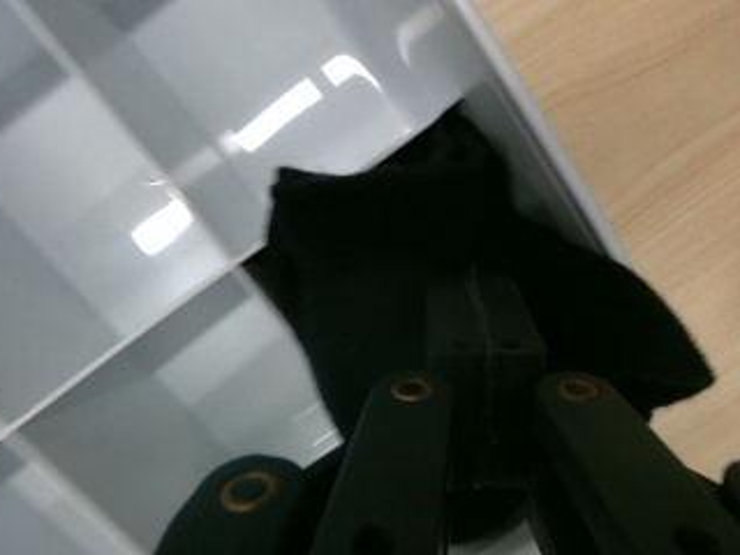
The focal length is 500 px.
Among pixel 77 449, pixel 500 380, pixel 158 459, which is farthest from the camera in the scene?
pixel 158 459

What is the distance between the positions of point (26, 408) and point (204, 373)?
2.08 inches

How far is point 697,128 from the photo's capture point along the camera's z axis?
15.4 centimetres

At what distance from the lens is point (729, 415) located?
177mm

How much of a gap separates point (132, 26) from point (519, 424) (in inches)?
5.84

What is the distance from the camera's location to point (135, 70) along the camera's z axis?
0.150 m

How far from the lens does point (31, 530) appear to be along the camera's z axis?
17.3 centimetres

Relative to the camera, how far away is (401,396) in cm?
6.9

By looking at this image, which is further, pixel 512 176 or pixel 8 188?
pixel 8 188

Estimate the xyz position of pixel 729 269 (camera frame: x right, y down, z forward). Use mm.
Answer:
(127, -3, 165)

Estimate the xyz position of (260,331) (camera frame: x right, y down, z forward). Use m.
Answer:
(-0.035, 0.018, 0.165)

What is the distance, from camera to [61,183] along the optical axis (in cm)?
15.6

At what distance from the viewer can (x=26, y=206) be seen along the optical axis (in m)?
0.157

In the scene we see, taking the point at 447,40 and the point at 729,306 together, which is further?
the point at 729,306

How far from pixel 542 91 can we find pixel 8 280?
161 millimetres

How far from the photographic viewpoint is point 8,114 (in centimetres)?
15.2
